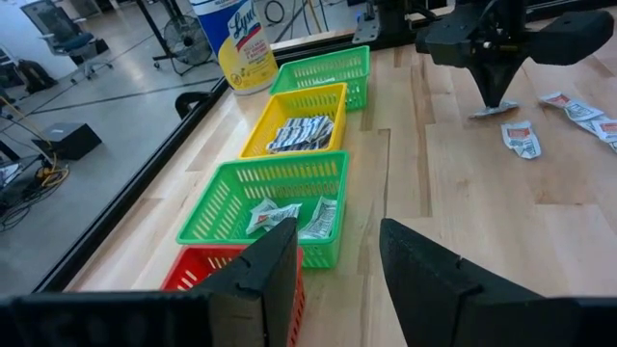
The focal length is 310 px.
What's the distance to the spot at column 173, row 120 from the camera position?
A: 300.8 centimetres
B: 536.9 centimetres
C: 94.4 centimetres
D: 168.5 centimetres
A
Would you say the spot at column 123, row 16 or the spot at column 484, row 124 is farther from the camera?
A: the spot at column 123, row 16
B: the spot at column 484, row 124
A
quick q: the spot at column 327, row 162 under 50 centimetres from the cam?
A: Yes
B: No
A
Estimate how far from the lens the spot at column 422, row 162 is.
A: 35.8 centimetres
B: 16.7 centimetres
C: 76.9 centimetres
A
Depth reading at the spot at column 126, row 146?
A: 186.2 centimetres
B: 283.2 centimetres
B
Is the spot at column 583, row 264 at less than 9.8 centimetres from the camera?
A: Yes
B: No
B
